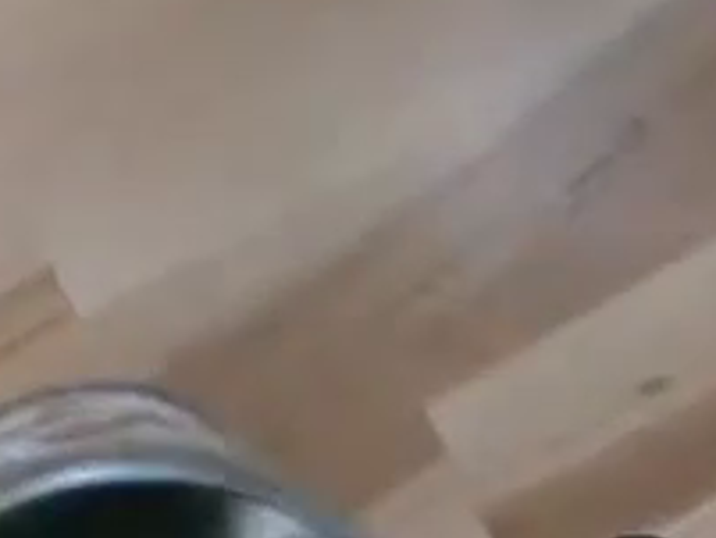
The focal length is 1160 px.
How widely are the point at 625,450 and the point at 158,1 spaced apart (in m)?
0.129

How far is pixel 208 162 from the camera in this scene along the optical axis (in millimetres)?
221

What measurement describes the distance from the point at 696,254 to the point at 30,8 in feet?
0.459

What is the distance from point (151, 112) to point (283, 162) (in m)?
0.027

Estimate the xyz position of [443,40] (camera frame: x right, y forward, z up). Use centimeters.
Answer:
(1.5, 23.5, 4.3)

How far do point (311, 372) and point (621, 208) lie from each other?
0.230ft

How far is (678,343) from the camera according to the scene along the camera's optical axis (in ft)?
0.820

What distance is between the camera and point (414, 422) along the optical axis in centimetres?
23.4

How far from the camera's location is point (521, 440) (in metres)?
0.240

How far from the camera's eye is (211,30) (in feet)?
0.725

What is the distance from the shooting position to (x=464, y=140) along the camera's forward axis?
23.6 cm

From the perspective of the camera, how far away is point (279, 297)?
22.5 cm

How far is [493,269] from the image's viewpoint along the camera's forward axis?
23.8 centimetres

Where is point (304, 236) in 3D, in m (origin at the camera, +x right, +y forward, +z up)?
(-0.011, 0.227, 0.006)

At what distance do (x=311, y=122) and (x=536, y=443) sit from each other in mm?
78

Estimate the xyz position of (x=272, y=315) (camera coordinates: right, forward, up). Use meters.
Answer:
(-0.017, 0.225, -0.009)

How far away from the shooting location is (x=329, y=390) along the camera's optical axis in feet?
0.750

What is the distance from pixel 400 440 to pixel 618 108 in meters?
0.077
